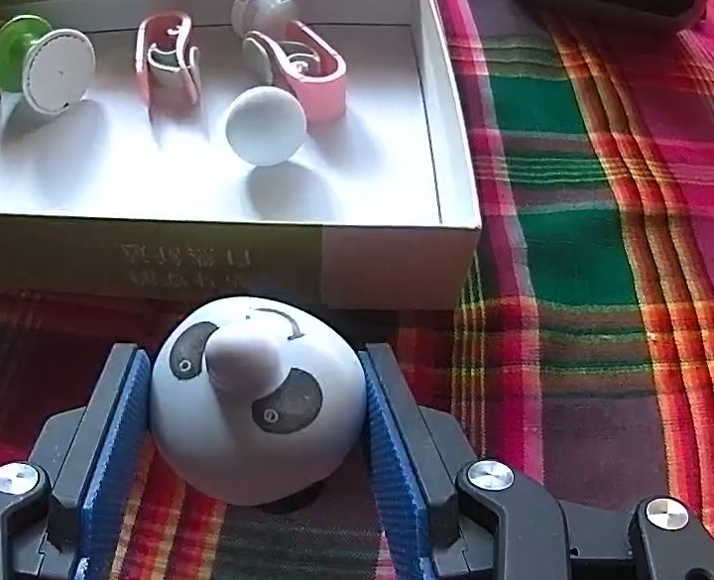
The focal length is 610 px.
From the camera's point of view, which is nearer: point <526, 488> or point <71, 251>? Use a full sentence.

Checking point <526, 488> against point <71, 251>, the one with less depth is point <526, 488>.

What distance is point <492, 377> from the camera at, in cm? A rough figure will do. Use a full sentence.

Point <492, 377> appears at a camera distance of 16 cm.

Need depth of point <510, 66> from the camera. Answer in cm. A rough figure will do. Use a full sentence.

From the viewpoint of this photo, point <510, 66> is 24 cm away.

Nearer to camera: point <504, 50>, or point <446, 475>? Use a full sentence.

In the depth comparison of point <504, 50> and point <446, 475>, the closer one is point <446, 475>.

Depth reading at point <57, 231>, in cm? A rough figure will do. Use a full sentence.

Measured from the camera, point <57, 231> is 14 cm away.

Give me the direct distance from point <57, 231> to point <510, 66>. Answer in cm. A rough figure will do. Use a full sentence.

The distance separating point <57, 231> and point <510, 66> is roughly 19 cm.

Tell me how far it is between point <71, 251> and point <504, 50>. Answer in cm. A rough figure will do. Use a full sentence.

The actual distance between point <71, 251> and point <504, 50> is close to 19 cm.

Any idea how far point <446, 475> is from point <492, 377>, in cm? A rough figure will do. Use a full sentence.

The segment joining point <446, 475> and point <492, 377> has a length of 8 cm.

